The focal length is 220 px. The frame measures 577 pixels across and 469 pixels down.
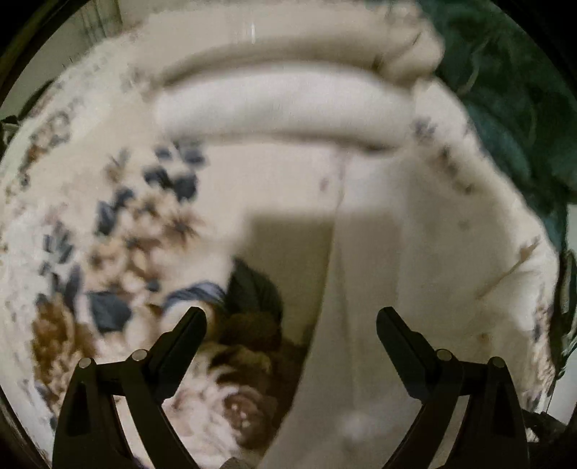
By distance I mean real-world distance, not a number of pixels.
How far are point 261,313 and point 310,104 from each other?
7.66 inches

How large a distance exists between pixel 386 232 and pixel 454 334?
124mm

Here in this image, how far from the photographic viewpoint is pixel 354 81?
0.170m

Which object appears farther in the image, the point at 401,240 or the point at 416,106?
the point at 416,106

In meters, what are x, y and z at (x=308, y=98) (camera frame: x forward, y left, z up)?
(0.182, -0.019, 0.145)

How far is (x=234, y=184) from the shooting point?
0.167m

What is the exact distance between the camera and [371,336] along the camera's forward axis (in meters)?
0.150

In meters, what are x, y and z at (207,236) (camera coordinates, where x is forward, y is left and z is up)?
(0.152, 0.059, 0.007)

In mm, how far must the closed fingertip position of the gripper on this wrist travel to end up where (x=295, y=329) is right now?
27

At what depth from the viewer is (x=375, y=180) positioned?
7.49 inches

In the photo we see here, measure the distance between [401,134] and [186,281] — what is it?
0.856ft

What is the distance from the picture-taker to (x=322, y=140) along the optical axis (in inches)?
7.63

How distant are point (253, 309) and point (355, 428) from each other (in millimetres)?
127

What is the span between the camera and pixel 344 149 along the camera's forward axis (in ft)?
0.640

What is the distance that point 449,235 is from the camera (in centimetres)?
18.9

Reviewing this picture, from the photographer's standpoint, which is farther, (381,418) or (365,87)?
(365,87)

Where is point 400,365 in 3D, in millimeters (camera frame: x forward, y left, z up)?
(74, -46, -50)

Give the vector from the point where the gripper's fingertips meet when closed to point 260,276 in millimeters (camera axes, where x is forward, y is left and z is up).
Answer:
(21, 20, 14)

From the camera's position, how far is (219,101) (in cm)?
17.6

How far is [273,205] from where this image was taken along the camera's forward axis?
167 mm

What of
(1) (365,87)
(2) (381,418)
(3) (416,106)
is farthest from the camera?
(3) (416,106)

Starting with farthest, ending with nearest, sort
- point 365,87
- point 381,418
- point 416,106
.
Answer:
point 416,106 > point 365,87 > point 381,418

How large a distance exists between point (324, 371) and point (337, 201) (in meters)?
0.133

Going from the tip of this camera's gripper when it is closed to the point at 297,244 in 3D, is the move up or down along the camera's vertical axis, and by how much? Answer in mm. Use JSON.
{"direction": "up", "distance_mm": 36}

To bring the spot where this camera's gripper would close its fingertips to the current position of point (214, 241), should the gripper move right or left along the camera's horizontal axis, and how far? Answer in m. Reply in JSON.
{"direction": "left", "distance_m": 0.053}

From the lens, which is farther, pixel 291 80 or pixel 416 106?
pixel 416 106

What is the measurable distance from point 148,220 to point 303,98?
180 millimetres
